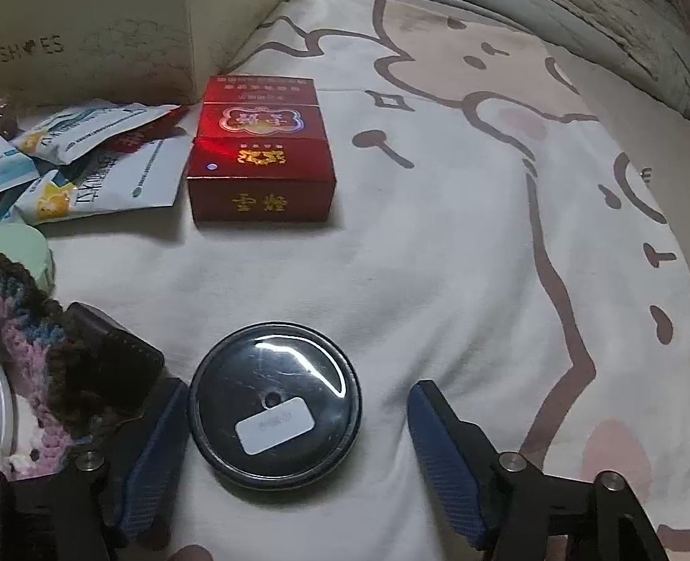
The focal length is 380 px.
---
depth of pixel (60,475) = 0.06 m
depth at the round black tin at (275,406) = 0.09 m
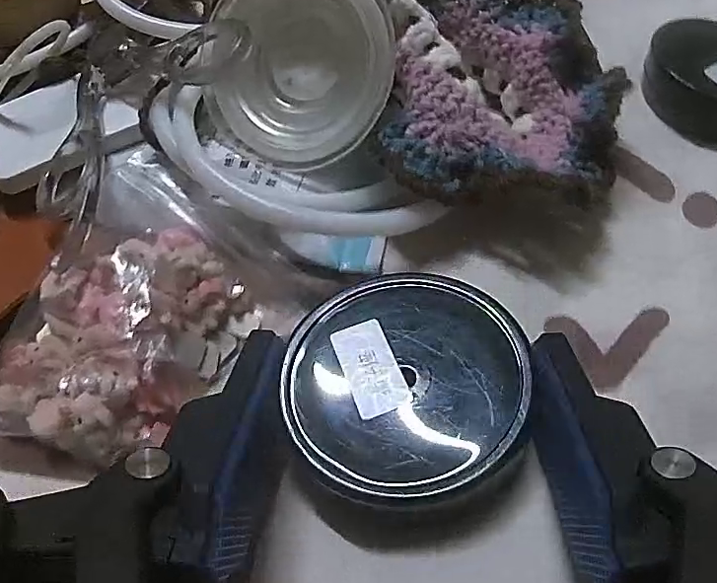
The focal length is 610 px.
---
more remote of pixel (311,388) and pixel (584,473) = pixel (311,388)
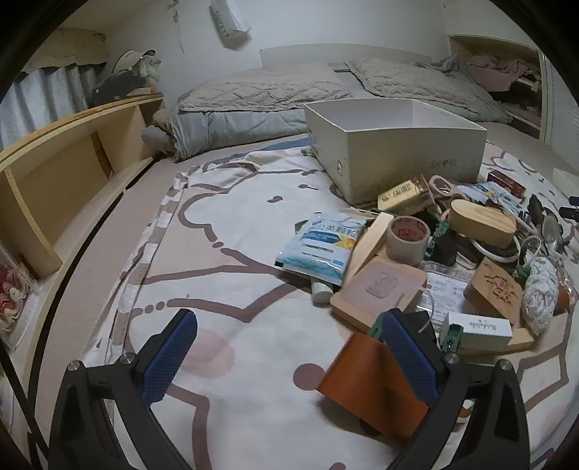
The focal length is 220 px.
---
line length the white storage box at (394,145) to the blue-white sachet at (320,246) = 0.18 m
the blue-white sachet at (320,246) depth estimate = 0.21 m
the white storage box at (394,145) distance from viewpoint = 0.25 m
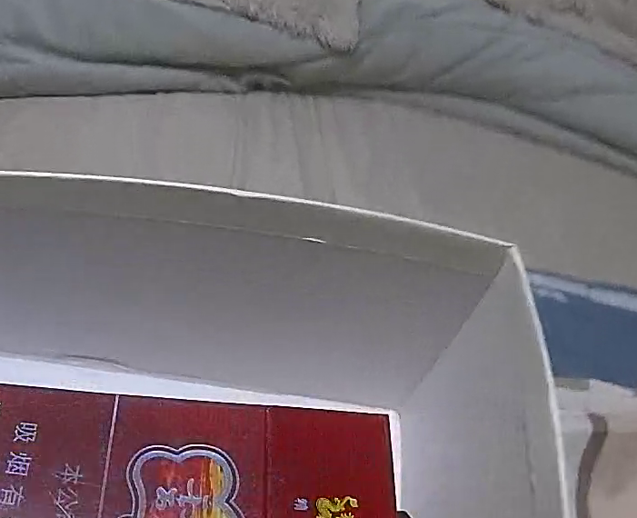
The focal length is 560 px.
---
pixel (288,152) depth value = 0.42 m
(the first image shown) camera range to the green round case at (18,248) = 0.10 m
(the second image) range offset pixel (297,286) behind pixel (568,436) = 0.05 m
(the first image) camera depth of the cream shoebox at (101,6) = 0.13 m
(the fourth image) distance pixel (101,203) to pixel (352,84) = 0.37 m
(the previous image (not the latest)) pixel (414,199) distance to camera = 0.23 m
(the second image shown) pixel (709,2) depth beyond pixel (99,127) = 0.05 m
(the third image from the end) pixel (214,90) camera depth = 0.15 m
